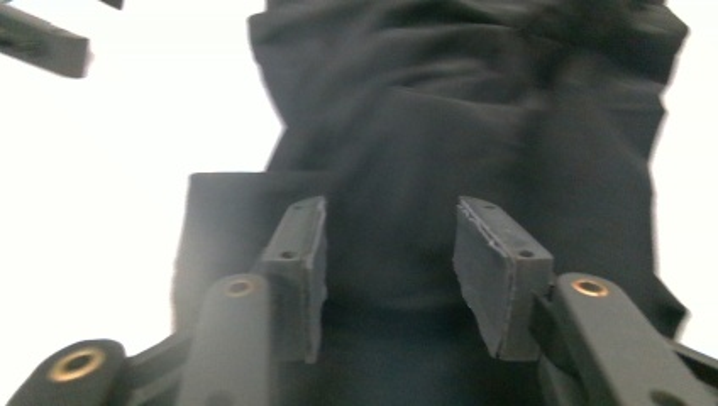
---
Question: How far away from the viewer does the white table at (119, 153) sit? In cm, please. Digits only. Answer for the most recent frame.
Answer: 20

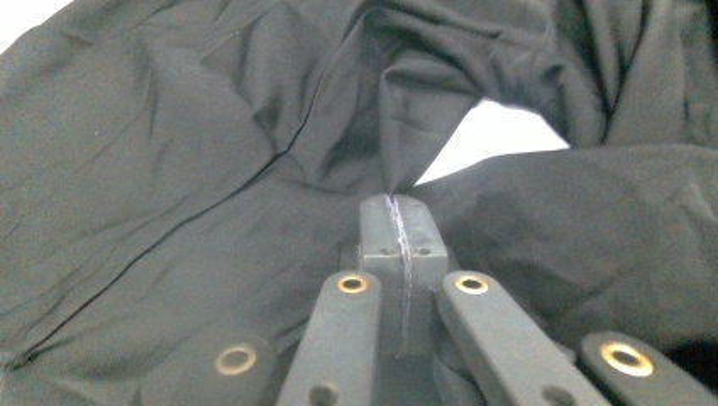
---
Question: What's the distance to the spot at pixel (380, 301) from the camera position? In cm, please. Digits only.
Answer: 7

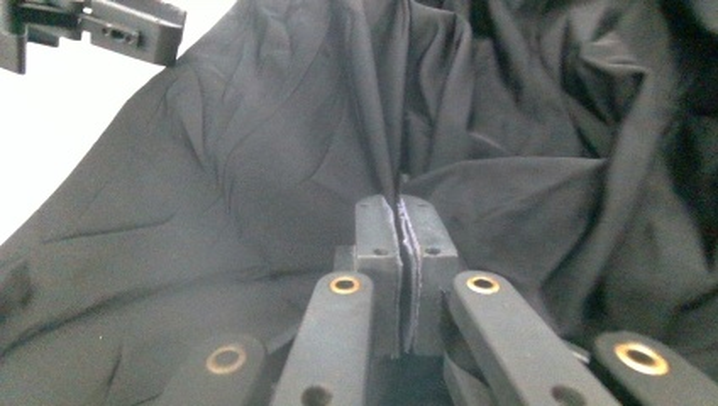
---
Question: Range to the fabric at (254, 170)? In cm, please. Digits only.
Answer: 17

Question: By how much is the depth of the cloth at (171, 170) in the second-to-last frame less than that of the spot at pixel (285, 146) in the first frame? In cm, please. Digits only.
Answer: 3

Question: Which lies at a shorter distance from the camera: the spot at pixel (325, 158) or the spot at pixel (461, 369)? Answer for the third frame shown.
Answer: spot at pixel (461, 369)

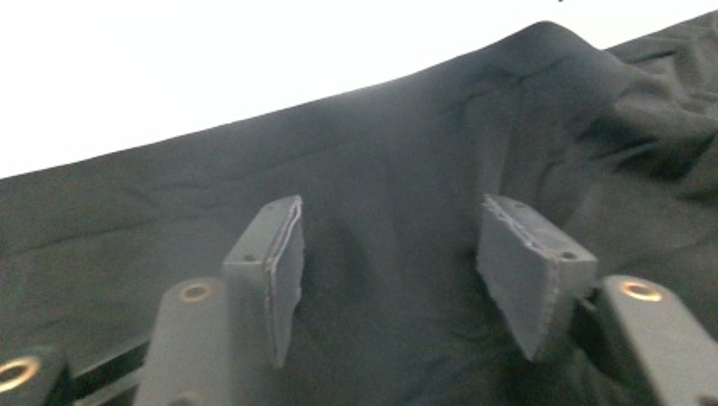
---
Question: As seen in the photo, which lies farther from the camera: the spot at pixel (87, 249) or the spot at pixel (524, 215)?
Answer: spot at pixel (87, 249)

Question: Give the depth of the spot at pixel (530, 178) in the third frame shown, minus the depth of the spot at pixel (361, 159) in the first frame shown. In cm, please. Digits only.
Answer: -5

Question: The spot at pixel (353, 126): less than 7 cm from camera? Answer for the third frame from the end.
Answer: no

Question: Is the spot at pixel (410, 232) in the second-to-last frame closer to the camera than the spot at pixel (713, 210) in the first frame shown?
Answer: yes

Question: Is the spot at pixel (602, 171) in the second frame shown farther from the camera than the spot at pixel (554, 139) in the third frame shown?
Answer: no

